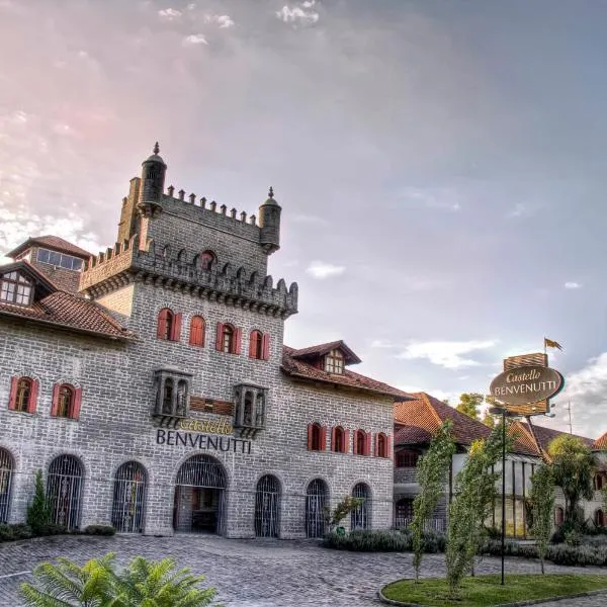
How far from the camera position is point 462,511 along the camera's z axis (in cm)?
1989

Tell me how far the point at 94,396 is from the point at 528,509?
25.6 meters

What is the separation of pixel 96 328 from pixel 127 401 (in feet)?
11.1

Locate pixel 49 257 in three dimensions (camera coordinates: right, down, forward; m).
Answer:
(-15.34, -2.77, 43.03)

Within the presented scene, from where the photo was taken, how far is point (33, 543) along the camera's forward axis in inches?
974

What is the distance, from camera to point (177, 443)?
102 feet

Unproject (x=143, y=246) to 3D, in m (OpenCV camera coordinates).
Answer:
(-7.34, -2.62, 32.69)

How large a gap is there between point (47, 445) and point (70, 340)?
428 centimetres

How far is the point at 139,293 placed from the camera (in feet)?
104

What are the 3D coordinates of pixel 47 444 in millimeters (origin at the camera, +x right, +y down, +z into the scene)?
(-9975, 5489, 27766)

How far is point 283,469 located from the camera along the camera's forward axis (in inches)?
1364

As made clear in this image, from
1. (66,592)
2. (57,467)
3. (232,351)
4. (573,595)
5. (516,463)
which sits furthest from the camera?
(516,463)

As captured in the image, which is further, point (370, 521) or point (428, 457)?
point (370, 521)

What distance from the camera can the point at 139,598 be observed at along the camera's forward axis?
942 centimetres

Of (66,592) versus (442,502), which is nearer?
(66,592)

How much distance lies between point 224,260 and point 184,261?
2994mm

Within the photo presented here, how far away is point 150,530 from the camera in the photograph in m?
29.7

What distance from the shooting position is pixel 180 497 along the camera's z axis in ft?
110

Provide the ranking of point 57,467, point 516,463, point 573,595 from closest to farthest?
point 573,595, point 57,467, point 516,463

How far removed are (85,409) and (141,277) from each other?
6.25m

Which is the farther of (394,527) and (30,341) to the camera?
(394,527)

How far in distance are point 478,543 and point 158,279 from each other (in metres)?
17.8

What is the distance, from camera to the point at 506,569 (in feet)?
89.0
